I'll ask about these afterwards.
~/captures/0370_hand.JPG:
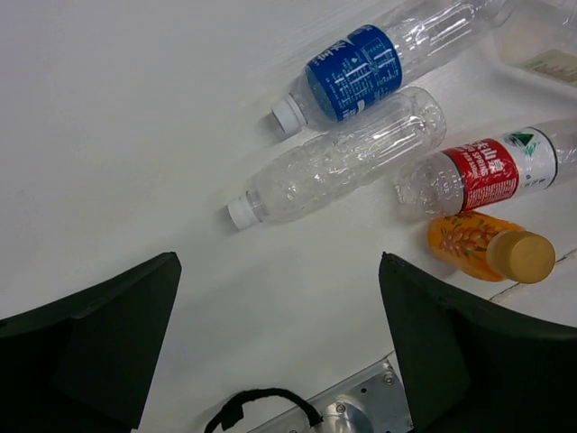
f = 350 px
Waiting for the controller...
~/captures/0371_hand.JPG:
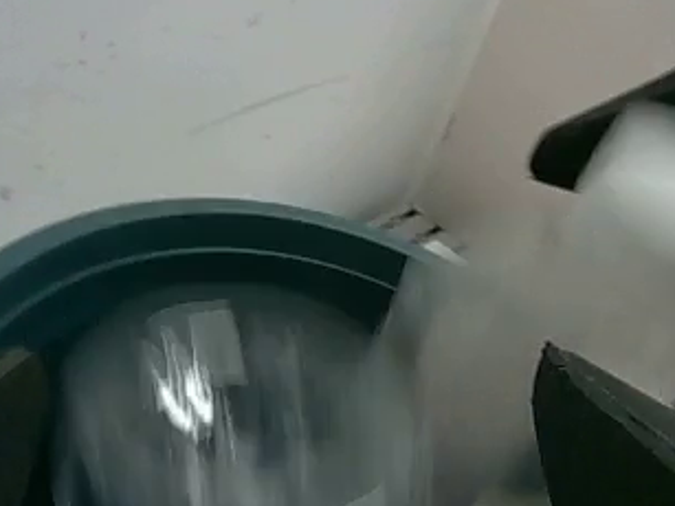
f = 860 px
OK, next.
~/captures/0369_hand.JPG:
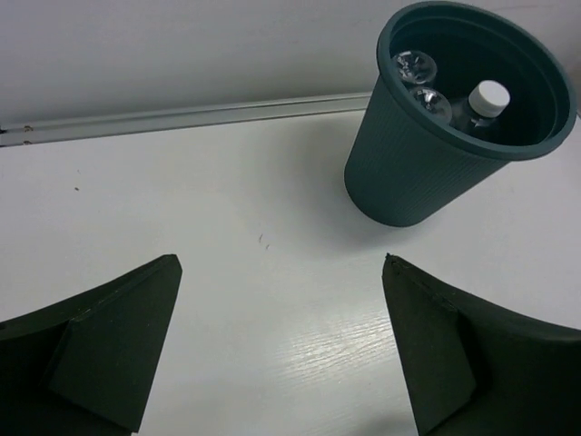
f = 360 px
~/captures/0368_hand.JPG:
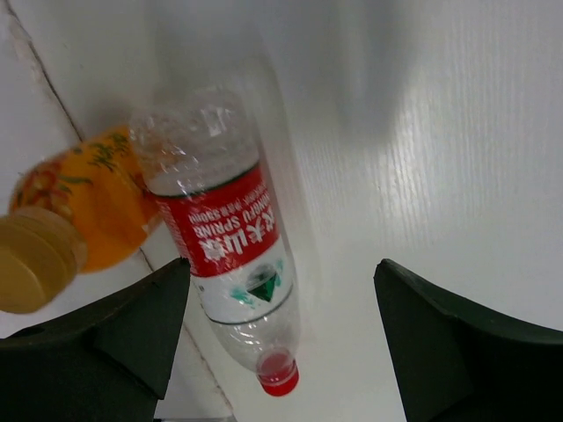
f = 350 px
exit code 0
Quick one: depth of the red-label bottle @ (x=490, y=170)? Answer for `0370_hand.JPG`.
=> The camera is 311 mm from the red-label bottle @ (x=490, y=170).
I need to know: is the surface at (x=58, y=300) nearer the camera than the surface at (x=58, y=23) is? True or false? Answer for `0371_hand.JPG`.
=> true
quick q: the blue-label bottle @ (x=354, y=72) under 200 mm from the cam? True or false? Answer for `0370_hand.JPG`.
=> false
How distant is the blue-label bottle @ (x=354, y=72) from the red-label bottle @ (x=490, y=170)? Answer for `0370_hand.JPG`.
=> Roughly 148 mm.
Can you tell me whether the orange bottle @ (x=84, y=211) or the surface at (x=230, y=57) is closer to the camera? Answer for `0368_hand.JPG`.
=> Should be the orange bottle @ (x=84, y=211).
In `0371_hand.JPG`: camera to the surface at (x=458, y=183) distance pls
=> The depth is 885 mm.
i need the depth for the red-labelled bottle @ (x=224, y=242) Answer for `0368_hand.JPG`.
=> The red-labelled bottle @ (x=224, y=242) sits about 181 mm away.
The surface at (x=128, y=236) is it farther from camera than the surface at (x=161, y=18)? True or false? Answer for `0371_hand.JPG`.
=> false
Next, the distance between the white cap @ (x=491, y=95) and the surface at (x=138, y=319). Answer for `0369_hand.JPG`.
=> The distance is about 431 mm.
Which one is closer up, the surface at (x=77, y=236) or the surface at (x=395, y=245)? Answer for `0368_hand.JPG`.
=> It's the surface at (x=77, y=236).
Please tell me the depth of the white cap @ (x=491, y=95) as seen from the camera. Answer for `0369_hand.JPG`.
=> 398 mm.
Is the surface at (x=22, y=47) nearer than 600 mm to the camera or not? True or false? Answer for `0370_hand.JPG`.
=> true
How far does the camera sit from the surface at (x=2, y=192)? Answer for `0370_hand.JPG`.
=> Close to 347 mm.
